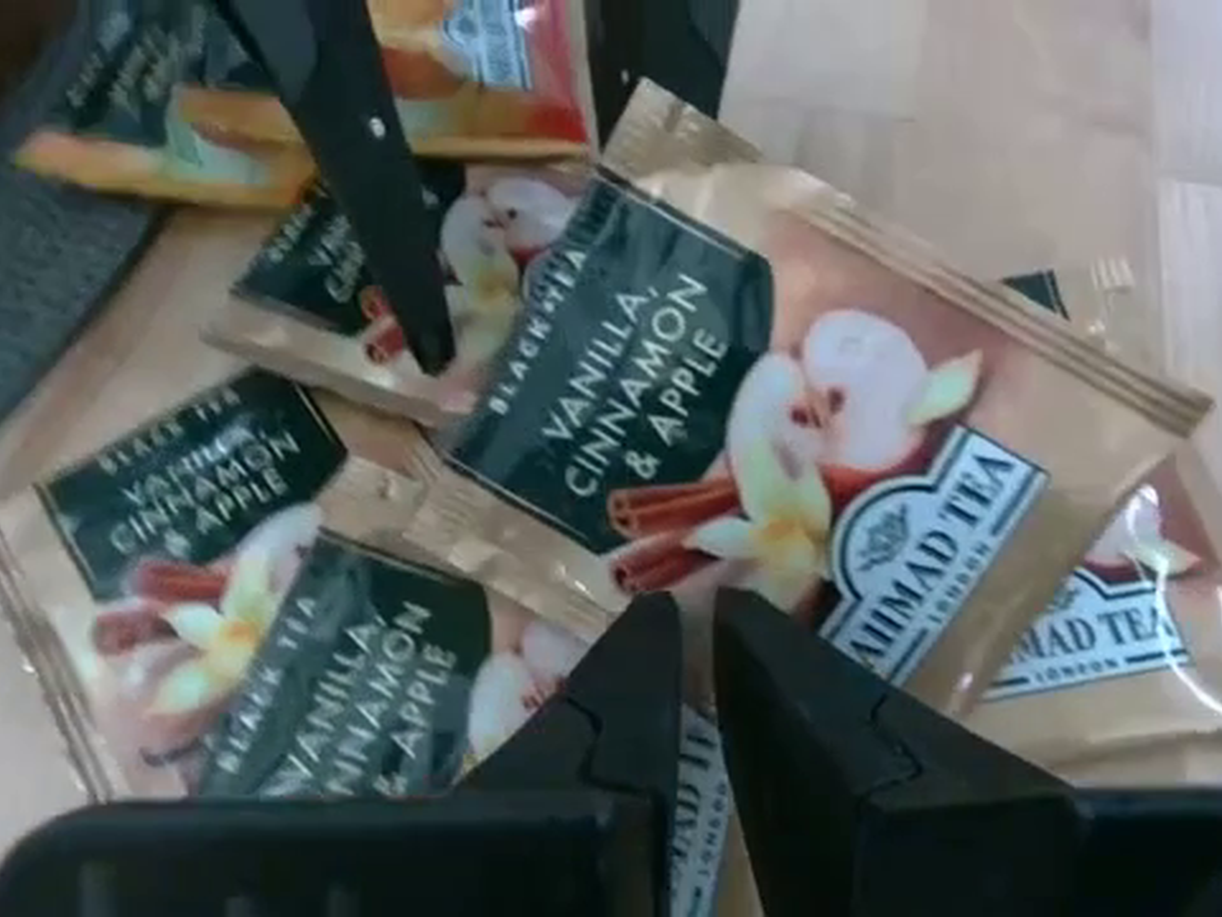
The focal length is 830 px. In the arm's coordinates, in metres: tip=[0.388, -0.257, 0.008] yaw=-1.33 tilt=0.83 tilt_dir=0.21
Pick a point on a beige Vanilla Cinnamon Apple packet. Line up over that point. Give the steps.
Beige Vanilla Cinnamon Apple packet: at (785, 419)
Where the gripper would land: (689, 610)
Error right in the picture ≈ 0.011 m
Error up in the picture ≈ 0.018 m
Picture right, in the arm's axes = (cos(yaw), sin(yaw)) = (cos(-1.33), sin(-1.33)) = (0.238, -0.971)
Picture up, in the arm's axes = (-sin(yaw), cos(yaw)) = (0.971, 0.238)
Move = error right · picture right + error up · picture up = 0.011 · (0.238, -0.971) + 0.018 · (0.971, 0.238) = (0.020, -0.006) m
Goal = tip + move = (0.388, -0.257) + (0.020, -0.006) = (0.408, -0.263) m
Distance to move = √(0.020² + (-0.006)²) = 0.021 m
Already lined up (within 0.02 m)? 0.021 ≥ 0.02, so no
